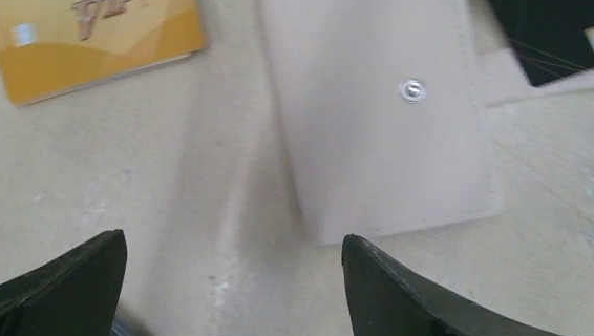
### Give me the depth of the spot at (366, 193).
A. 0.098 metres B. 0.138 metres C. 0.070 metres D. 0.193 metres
D

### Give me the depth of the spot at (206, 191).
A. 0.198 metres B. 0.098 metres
A

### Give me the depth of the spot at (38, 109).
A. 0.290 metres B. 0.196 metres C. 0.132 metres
B

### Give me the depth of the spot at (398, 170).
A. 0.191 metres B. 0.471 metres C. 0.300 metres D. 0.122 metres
A

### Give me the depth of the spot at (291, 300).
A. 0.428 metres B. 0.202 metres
B

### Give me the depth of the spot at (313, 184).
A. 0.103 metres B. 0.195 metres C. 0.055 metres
B

